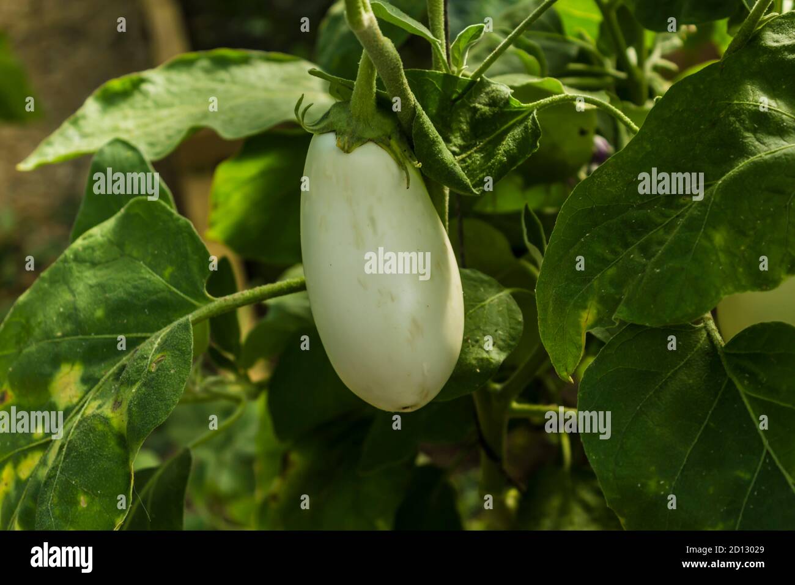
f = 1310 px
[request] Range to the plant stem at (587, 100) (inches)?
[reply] Approximately 21.1 inches.
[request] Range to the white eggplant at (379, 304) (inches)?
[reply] Approximately 17.9 inches.
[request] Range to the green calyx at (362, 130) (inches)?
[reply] Approximately 18.3 inches.
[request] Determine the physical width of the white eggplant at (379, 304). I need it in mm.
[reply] Approximately 52 millimetres.
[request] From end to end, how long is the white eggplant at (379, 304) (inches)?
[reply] Approximately 4.0 inches.
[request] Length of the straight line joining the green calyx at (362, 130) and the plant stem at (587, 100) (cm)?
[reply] Approximately 11.7 centimetres.
